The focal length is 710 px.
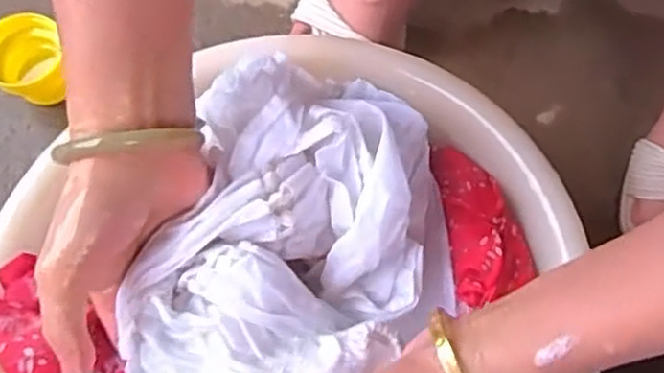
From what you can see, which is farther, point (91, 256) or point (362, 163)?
point (362, 163)

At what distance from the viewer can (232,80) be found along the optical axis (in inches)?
15.83

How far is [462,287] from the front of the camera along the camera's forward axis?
0.396 meters

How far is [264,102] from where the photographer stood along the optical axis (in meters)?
0.387

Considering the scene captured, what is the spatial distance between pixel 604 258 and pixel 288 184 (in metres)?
0.162

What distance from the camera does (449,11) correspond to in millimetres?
588

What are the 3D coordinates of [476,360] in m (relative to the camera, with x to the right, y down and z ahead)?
(0.060, 0.072, 0.288)

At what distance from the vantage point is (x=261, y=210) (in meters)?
0.362

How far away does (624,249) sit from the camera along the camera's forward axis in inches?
10.92

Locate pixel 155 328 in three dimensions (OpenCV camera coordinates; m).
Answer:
(-0.084, 0.070, 0.366)

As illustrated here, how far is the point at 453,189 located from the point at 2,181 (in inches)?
13.93

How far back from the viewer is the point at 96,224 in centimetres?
34.2

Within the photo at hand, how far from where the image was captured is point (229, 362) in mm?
358

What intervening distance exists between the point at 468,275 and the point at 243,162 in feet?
0.443

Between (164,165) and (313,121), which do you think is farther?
(313,121)

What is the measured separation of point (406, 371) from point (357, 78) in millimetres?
215

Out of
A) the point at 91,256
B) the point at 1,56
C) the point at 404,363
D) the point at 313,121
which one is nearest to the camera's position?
the point at 404,363

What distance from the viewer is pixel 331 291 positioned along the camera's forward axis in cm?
39.6

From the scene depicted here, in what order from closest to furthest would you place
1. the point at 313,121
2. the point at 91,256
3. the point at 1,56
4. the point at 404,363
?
the point at 404,363 < the point at 91,256 < the point at 313,121 < the point at 1,56

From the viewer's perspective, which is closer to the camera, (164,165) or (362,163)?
(164,165)

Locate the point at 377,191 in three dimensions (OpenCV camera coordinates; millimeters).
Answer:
(25, 3, 368)

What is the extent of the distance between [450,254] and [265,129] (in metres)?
0.124
